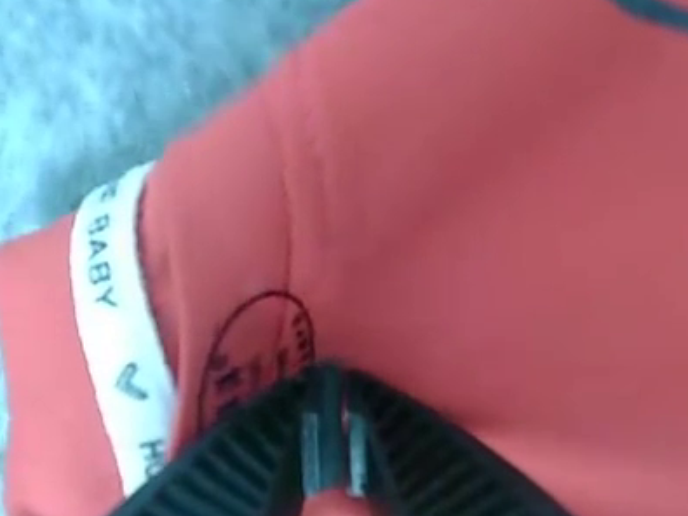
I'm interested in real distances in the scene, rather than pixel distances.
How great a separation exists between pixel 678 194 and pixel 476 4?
4.0 centimetres

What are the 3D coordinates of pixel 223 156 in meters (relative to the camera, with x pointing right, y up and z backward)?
(-0.017, 0.014, -0.112)

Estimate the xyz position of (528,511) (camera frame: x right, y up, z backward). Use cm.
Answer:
(2.2, -3.0, -9.3)

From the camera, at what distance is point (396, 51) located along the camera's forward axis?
0.349ft

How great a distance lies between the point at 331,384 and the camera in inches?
4.79

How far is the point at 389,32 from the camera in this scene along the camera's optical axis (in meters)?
0.106

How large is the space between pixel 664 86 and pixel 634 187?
1.4 centimetres

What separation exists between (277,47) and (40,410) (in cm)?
6.7

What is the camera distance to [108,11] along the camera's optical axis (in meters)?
0.117

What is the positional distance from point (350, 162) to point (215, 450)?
0.044 metres

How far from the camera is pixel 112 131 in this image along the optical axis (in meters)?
0.121

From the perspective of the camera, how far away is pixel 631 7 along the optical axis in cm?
10.4

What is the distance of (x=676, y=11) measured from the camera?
103mm

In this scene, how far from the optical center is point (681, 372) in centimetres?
11.7

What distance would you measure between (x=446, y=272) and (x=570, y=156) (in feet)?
0.082

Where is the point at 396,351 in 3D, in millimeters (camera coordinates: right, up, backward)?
(8, -15, -123)

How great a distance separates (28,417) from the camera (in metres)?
0.127
